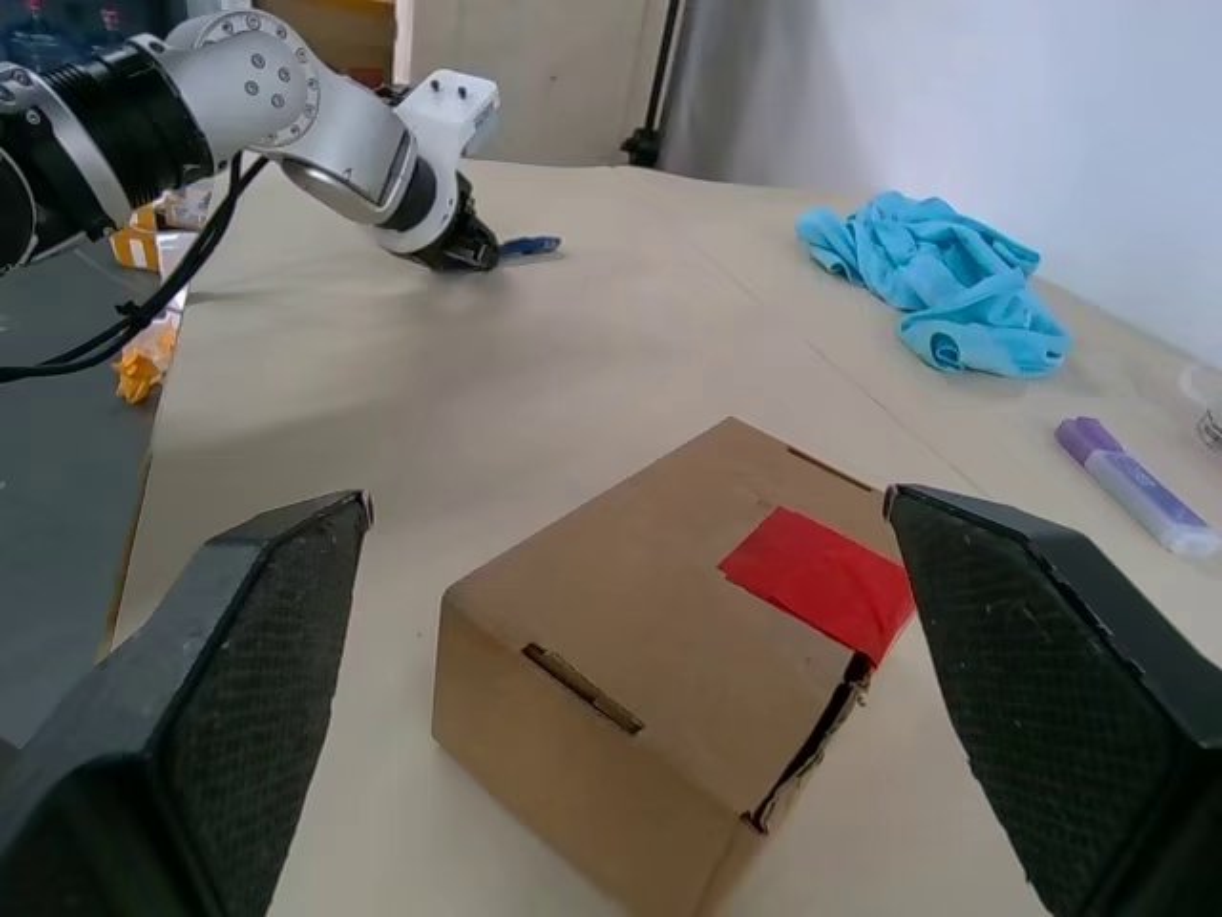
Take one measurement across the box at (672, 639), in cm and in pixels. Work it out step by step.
Physical size ≈ 9.4 cm
Edge pixels: (535, 537), (823, 752)
Size in the image = √((823 - 535)² + (752 - 537)²) = 359 px
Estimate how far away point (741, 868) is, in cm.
16.3
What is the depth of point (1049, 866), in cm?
6.9
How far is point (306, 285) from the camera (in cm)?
45.8
